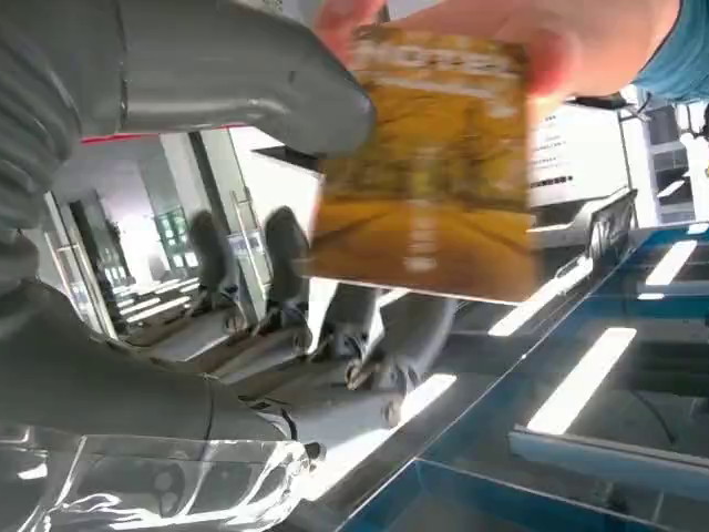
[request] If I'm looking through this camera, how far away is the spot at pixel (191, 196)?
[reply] 378.2 cm
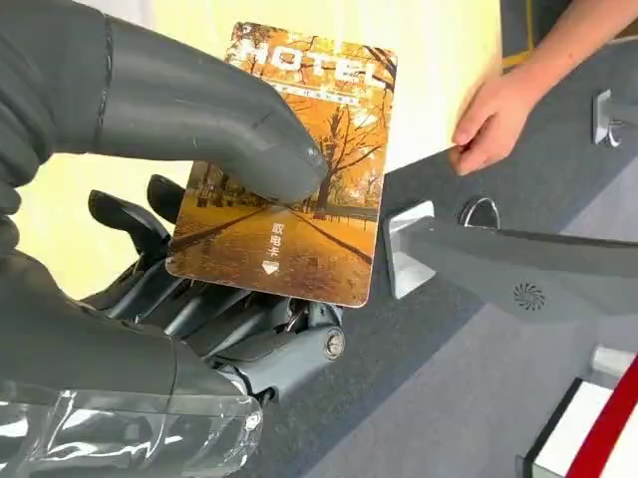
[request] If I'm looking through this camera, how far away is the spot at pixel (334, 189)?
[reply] 12.3 cm
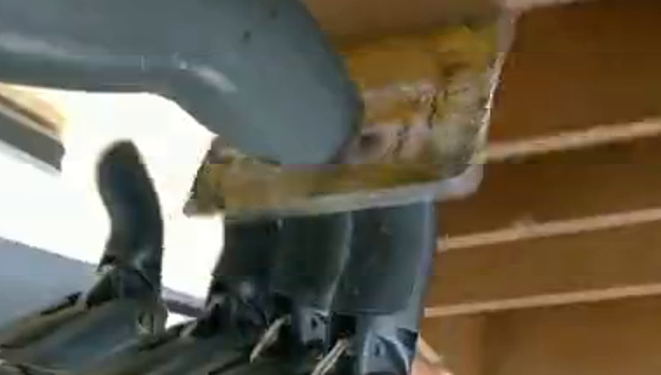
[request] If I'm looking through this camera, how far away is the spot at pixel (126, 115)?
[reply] 34.9 cm
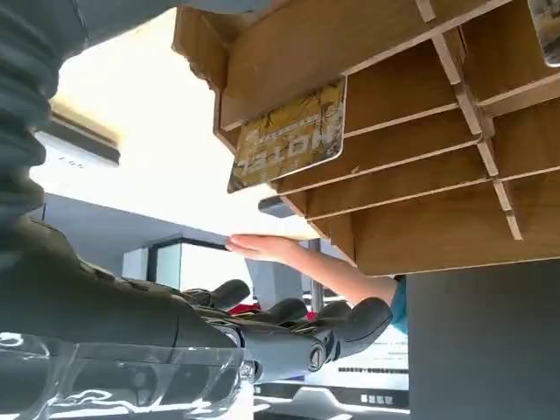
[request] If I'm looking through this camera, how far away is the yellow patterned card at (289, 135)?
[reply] 14.9 cm
